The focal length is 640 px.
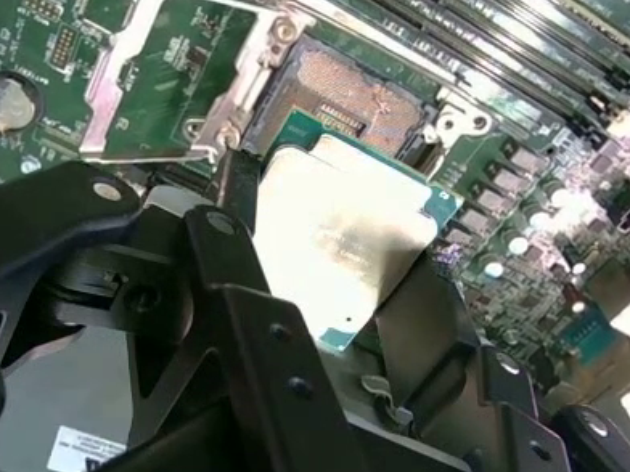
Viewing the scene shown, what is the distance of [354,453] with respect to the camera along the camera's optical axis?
7.1 centimetres

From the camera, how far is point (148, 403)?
99 mm

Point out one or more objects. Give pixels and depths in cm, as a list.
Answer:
- cpu cover (163, 66): 23.5 cm

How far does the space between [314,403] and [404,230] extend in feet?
0.260

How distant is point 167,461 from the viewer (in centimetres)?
6.6

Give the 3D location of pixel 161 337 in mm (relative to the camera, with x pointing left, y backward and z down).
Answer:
(26, -107, 17)

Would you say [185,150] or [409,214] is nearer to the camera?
[409,214]

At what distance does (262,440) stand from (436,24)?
0.192 metres

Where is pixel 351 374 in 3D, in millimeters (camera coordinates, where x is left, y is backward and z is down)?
(-17, -298, 66)

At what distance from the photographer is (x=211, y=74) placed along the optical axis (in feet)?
0.777

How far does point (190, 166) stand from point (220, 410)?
189mm

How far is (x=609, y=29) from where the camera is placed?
0.230m

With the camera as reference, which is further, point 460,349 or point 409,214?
point 409,214

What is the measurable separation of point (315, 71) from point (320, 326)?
10.8 centimetres

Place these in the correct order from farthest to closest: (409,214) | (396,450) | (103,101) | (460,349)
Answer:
(103,101) → (409,214) → (460,349) → (396,450)

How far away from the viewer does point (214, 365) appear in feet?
0.281

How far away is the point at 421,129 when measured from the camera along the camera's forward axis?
247 mm

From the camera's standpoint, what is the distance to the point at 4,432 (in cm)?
17.9
